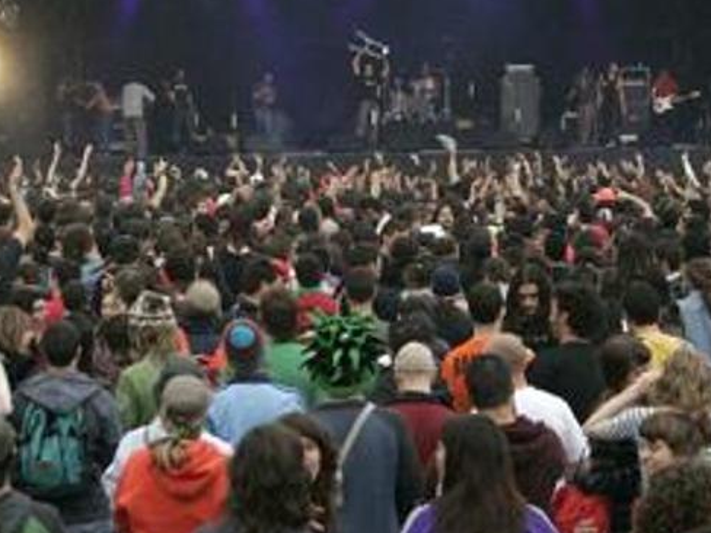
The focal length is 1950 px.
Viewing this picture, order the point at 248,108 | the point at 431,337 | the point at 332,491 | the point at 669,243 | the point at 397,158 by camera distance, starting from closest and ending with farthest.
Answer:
the point at 332,491 → the point at 431,337 → the point at 669,243 → the point at 397,158 → the point at 248,108

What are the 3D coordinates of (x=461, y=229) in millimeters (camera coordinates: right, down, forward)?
(657, -231, 12130)

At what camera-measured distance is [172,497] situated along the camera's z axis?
19.6 ft

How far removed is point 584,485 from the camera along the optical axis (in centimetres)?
597

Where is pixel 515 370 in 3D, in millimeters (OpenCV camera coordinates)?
(533, 347, 6535)

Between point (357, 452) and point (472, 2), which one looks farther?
point (472, 2)

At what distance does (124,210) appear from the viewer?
12.3 metres

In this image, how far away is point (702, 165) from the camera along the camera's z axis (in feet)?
92.4

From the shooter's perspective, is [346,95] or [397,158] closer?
[397,158]

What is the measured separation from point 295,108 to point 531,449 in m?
28.5

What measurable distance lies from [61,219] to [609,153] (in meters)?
17.7

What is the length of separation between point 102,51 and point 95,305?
24.9m

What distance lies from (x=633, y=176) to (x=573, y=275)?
10975 millimetres

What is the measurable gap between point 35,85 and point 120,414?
24.5m

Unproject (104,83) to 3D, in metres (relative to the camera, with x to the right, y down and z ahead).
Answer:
(-4.25, -3.09, 33.06)

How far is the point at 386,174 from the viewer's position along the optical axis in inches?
809

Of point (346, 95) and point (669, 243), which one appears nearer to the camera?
point (669, 243)

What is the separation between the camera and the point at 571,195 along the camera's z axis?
15323 millimetres

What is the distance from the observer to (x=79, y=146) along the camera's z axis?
101 feet

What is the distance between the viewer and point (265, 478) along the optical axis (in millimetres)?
4923

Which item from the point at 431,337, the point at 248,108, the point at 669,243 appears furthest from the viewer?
the point at 248,108

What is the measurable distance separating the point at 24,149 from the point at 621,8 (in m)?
10.8

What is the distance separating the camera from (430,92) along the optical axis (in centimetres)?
3253
